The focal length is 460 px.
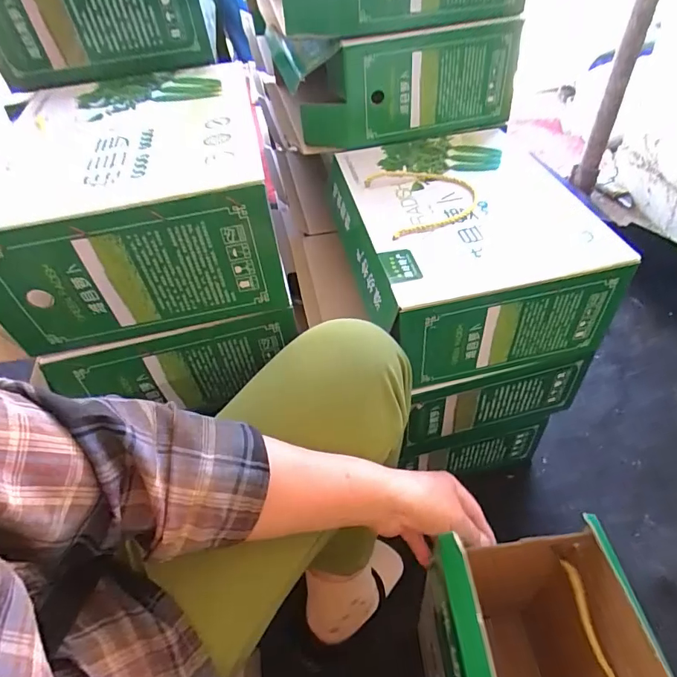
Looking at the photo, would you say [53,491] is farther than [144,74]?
No

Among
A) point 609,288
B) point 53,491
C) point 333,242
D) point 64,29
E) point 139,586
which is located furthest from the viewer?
point 333,242

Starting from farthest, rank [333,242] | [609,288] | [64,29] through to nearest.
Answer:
[333,242]
[64,29]
[609,288]

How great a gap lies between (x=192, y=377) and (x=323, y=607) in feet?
1.008

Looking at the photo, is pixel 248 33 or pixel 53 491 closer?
pixel 53 491

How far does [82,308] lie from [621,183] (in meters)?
1.409

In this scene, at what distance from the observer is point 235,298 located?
453 mm

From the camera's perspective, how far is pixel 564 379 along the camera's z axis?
0.623 meters

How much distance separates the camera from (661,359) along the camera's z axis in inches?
35.93

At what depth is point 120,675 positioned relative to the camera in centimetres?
29.8

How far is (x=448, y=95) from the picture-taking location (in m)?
0.705

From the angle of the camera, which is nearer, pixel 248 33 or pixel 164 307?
pixel 164 307

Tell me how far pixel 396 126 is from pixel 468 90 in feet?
0.402

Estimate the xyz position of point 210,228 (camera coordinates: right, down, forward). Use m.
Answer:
(-0.109, -0.094, 0.393)

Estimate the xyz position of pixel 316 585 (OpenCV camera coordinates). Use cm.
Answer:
(-2.5, 28.3, 52.9)

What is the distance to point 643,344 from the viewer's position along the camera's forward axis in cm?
93.9

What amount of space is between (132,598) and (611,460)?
75.1 centimetres

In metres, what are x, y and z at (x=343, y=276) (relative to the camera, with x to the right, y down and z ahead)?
(0.009, -0.116, 0.864)

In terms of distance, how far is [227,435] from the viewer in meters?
0.335

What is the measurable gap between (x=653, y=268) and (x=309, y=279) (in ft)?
2.546

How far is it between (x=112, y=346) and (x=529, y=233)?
0.505 metres

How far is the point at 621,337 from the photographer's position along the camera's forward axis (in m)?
0.937

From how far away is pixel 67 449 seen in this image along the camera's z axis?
254 millimetres
